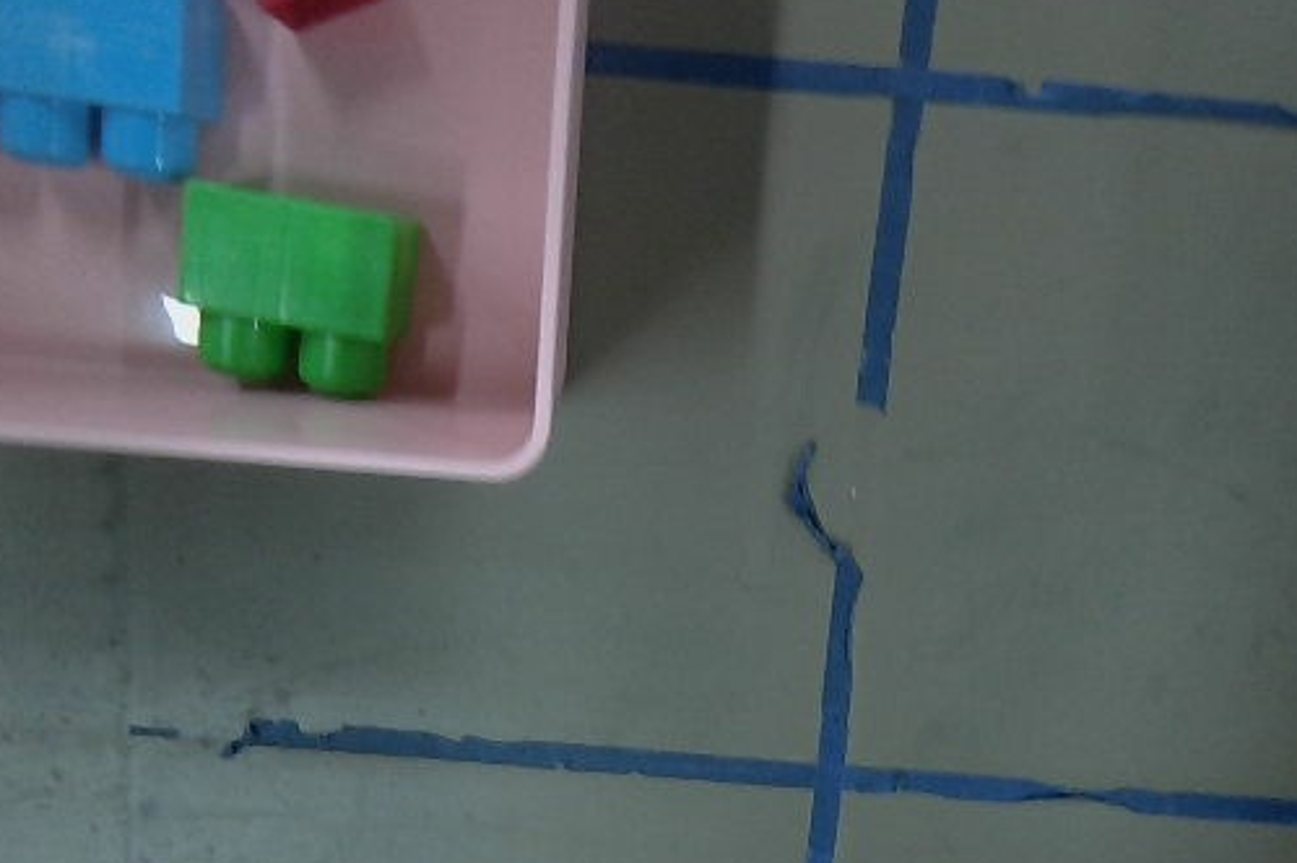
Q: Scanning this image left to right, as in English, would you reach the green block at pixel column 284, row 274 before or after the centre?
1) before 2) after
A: 1
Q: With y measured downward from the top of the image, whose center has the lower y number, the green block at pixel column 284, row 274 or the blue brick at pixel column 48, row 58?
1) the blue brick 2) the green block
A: 1
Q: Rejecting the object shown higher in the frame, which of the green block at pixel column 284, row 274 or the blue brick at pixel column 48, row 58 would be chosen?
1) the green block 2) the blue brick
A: 1
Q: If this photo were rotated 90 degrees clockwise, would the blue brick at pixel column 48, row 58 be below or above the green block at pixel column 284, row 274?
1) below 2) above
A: 2
